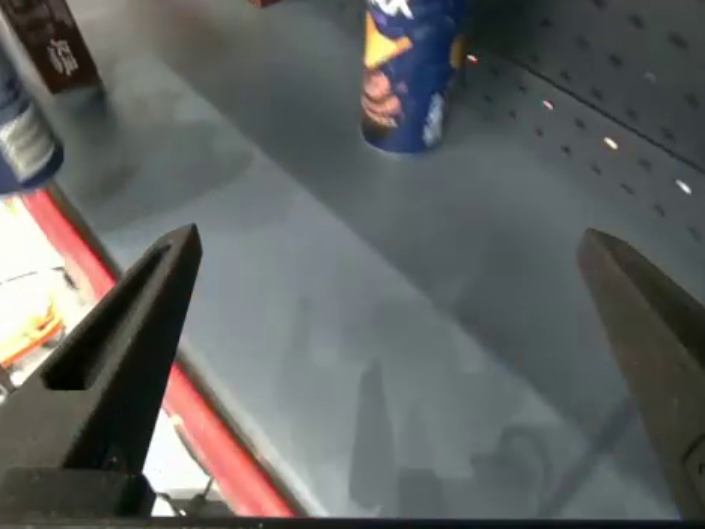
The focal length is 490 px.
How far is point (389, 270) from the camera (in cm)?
32.8
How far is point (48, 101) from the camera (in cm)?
41.8
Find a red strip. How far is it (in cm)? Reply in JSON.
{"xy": [103, 273], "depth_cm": 32.2}
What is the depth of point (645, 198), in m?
0.329
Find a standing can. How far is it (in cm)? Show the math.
Position in the image: (410, 62)
Edge pixels: (364, 68), (454, 70)
Apparent size = √((454 - 364)² + (70 - 68)²) = 90 px
Real size ≈ 5.8 cm
Distance from the camera = focal length · real size / apparent size = 490 · 5.8 / 90 = 31.6 cm
